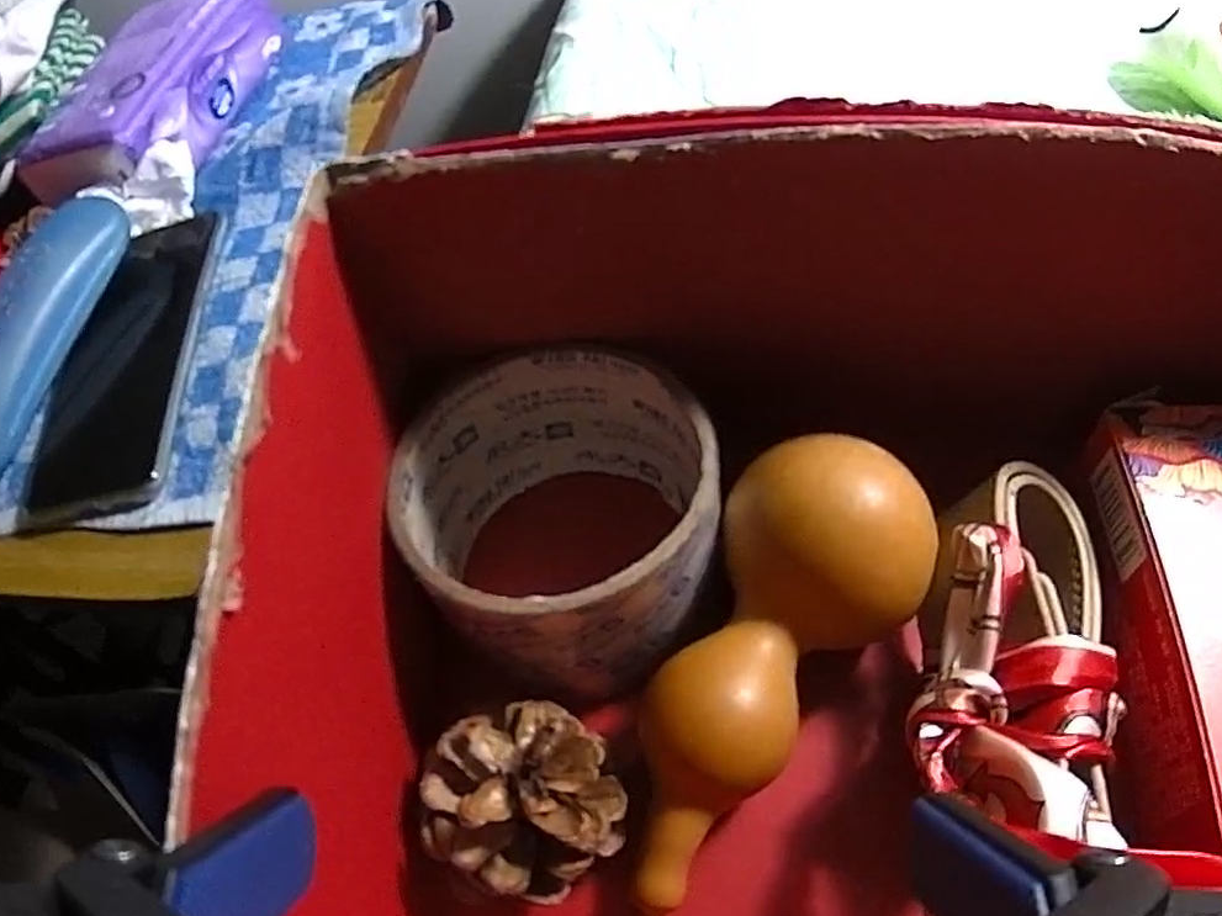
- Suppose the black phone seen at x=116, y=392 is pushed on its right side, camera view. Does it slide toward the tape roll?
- no
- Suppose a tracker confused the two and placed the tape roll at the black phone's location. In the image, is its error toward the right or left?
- left
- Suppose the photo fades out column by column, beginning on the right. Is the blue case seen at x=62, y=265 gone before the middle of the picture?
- no
